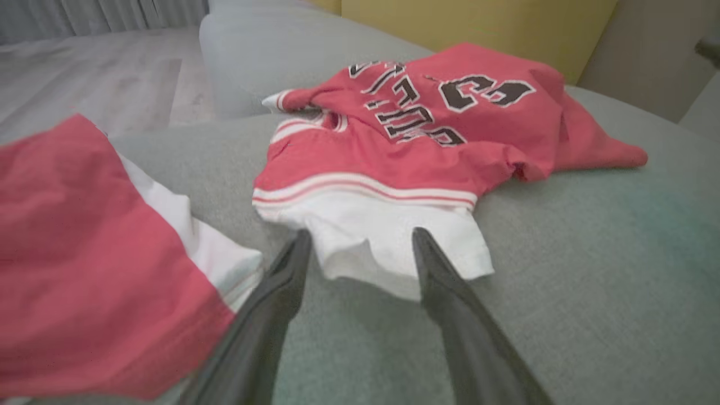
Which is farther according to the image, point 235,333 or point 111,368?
point 111,368

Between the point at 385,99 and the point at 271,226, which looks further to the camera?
the point at 385,99

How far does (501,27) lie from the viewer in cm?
60.7

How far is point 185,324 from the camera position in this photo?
4.72 inches

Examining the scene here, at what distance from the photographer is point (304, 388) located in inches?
4.68

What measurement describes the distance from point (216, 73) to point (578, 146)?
2.548 ft

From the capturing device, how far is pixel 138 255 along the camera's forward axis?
142mm

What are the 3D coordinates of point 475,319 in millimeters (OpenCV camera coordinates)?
(28, 26, 67)

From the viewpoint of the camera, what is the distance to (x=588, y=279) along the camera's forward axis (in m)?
0.167

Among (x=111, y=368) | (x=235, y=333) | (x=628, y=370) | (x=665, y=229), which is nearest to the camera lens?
(x=235, y=333)

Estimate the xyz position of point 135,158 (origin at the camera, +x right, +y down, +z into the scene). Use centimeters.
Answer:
(-20.7, -5.2, 24.8)

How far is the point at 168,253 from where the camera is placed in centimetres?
14.6

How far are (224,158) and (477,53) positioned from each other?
0.305m

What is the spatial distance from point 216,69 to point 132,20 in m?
2.914

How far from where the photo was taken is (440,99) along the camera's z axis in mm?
246

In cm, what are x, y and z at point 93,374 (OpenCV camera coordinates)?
(-10.6, 6.3, 10.2)

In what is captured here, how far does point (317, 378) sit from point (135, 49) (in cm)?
281.0

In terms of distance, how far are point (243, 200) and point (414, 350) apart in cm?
15.0

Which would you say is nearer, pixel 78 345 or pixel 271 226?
pixel 78 345

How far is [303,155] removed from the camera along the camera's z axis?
8.33 inches

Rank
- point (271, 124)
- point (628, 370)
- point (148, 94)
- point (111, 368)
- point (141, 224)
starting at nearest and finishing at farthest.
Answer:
point (111, 368) < point (628, 370) < point (141, 224) < point (271, 124) < point (148, 94)

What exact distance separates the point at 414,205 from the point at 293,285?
123 mm

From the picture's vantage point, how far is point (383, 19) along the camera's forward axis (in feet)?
3.359
